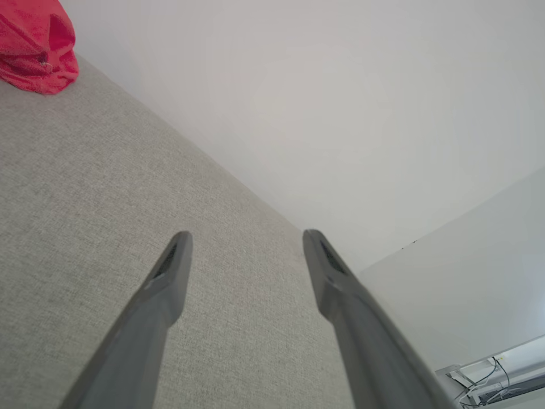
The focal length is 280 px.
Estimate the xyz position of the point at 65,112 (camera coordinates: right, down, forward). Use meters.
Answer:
(-0.195, -0.087, 0.244)

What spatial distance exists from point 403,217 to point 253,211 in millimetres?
516

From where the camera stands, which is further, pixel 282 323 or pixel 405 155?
pixel 405 155

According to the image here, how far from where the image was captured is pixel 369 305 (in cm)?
7.2

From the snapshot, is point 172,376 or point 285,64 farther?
point 285,64

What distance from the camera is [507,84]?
56.5cm

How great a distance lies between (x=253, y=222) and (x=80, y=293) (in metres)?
0.222

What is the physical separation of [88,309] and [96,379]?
13.8cm

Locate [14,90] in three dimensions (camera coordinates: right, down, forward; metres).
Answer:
(-0.223, -0.099, 0.216)

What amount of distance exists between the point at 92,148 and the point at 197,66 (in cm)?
32.4

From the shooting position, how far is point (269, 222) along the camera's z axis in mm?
394

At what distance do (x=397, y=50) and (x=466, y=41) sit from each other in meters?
0.125

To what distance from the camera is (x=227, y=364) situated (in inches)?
8.38

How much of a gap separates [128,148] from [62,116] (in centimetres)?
6.3

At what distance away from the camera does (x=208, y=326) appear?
0.218 metres

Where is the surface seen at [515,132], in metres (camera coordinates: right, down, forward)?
(0.526, -0.157, 0.630)

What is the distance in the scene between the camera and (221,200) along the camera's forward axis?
1.117 ft

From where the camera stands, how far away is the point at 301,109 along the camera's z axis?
1.820 feet

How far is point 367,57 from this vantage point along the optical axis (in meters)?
0.503

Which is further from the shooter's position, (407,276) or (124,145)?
(407,276)

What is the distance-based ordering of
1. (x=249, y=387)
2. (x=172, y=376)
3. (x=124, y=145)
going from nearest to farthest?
(x=172, y=376) → (x=249, y=387) → (x=124, y=145)

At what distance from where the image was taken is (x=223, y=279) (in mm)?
259

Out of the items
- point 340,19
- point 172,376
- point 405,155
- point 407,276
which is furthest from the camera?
point 407,276
